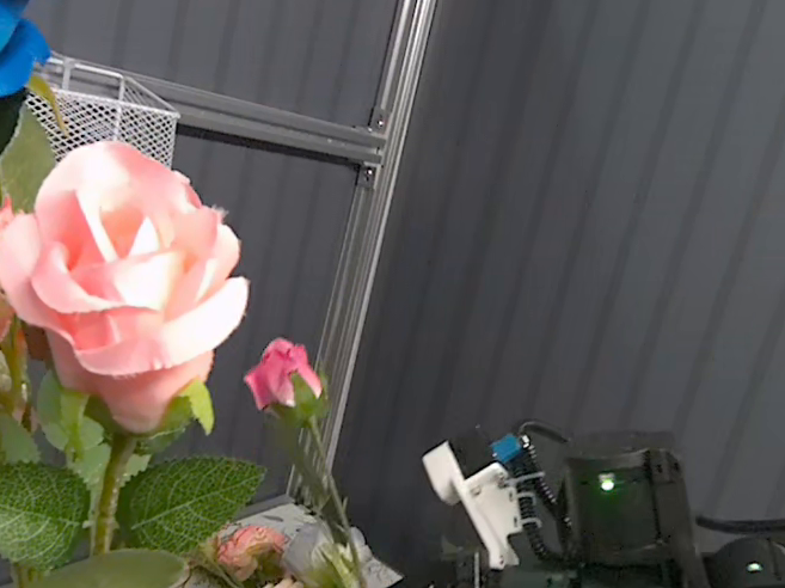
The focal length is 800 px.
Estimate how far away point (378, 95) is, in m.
0.994
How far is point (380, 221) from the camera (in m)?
1.027
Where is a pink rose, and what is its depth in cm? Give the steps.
Position in the image: (116, 263)
Edges: (35, 206), (212, 358)
Size in pixels = sqrt((212 - 35)^2 + (358 - 206)^2) = 233 px
Actual size ≈ 5.2 cm
Distance = focal length * actual size / size in pixels = 800 * 5.2 / 233 = 17.9 cm
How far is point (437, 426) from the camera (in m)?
1.020
